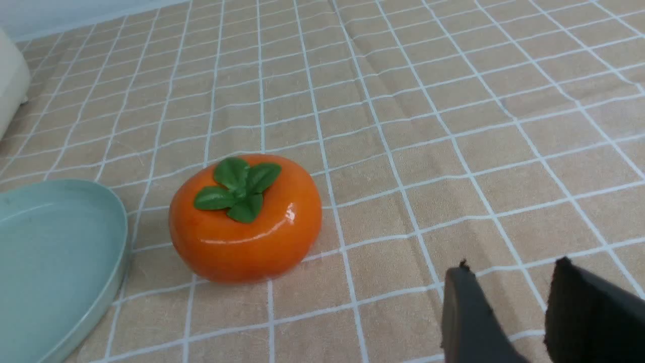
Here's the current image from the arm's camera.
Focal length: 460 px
object width the persimmon (centimeters) ... 9
range the plate at (63,218) to the persimmon at (245,216) (centimeters) ... 19
far object the persimmon vs the plate ... plate
